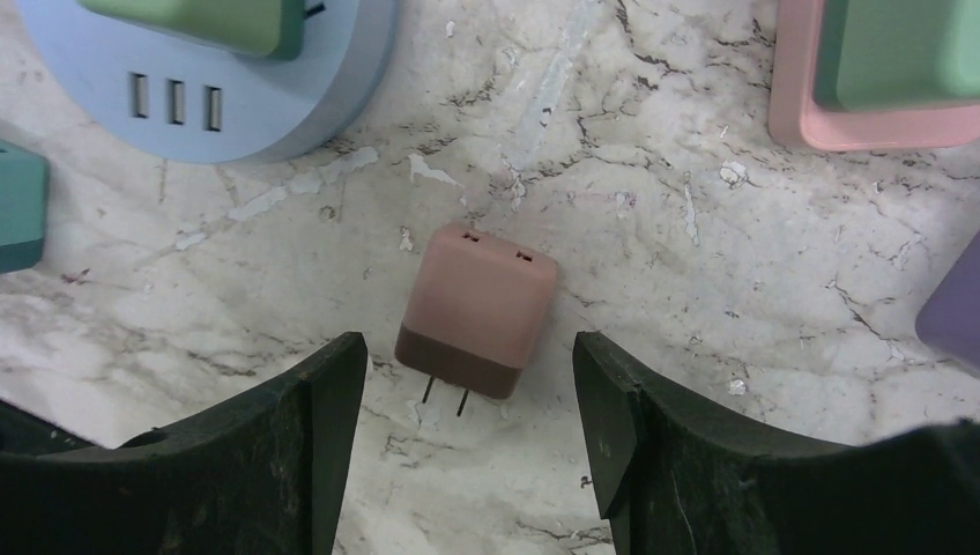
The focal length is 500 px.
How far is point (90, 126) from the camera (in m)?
0.18
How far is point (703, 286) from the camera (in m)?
0.17
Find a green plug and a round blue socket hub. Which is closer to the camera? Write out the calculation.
Green plug: pixel (26, 187), depth ≈ 18.3 cm
Round blue socket hub: pixel (206, 104), depth ≈ 14.5 cm
Comparison: 14.5 < 18.3
Answer: round blue socket hub
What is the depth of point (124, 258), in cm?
19.7
